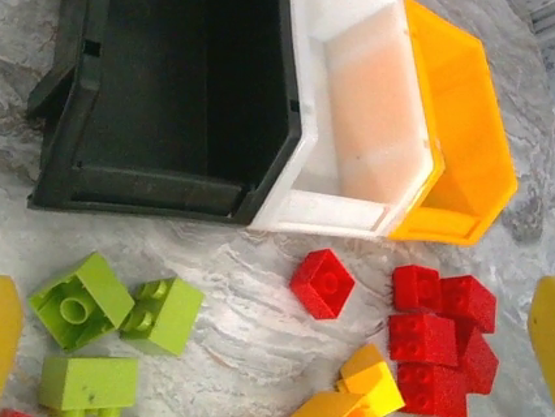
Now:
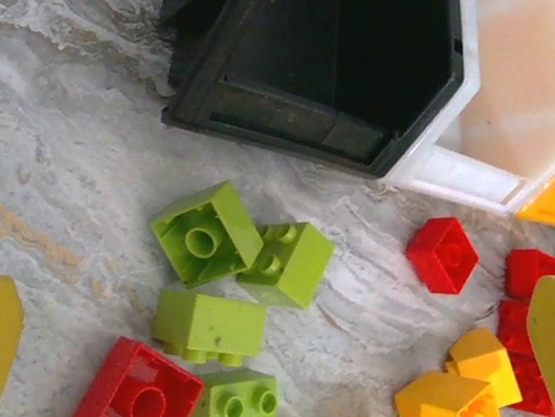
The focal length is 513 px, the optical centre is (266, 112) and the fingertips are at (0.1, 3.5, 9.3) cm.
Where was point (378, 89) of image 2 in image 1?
[238, 146]
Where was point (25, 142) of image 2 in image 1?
out of view
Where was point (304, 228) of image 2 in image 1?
[173, 283]
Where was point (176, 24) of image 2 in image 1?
[43, 114]
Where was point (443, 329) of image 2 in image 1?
[333, 350]
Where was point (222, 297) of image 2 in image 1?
[100, 356]
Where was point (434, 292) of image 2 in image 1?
[319, 319]
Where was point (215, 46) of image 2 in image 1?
[62, 140]
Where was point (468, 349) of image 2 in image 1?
[355, 366]
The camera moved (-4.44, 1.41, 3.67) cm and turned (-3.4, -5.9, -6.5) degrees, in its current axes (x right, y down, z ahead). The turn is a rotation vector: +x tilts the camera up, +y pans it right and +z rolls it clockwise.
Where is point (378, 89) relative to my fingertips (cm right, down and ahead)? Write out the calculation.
Same point in image 1: (238, 146)
Lens distortion: small
With the camera's turn undone = (238, 146) rotated by (3.4, 5.9, 6.5) degrees = (289, 115)
Parallax in x = 289 - 378 = -89 px
Pixels from centre = 289 - 266 = 23 px
Depth = (focal length * move right - pixels from centre * move ahead) / parallax = (513 * (-4.44) - 23 * 3.67) / (-89) = (-2277.72 - 84.41) / (-89) = -2362.13 / (-89) = 26.5 cm
Right of the camera = (x - centre x) * depth / focal length = (378 - 266) * 26.5 / 513 = 5.8 cm
Down from the camera = (y - centre y) * depth / focal length = (89 - 112) * 26.5 / 513 = -1.2 cm
Offset = (right, down, depth) - fingertips = (5.8, -1.2, 26.5) - (0.1, 3.5, 9.3) = (5.7, -4.7, 17.2) cm
Would closing now pinch that exact spot? no
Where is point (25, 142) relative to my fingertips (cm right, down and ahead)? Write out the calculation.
Same point in image 1: out of view, so can't triangulate
Estimated depth ≈ 19.1 cm
Right of the camera = (x - centre x) * depth / focal length = (25 - 266) * 19.1 / 513 = -9.0 cm
Down from the camera = (y - centre y) * depth / focal length = (142 - 112) * 19.1 / 513 = 1.1 cm
Offset = (right, down, depth) - fingertips = (-9.0, 1.1, 19.1) - (0.1, 3.5, 9.3) = (-9.1, -2.4, 9.8) cm
Would closing now pinch that exact spot? no
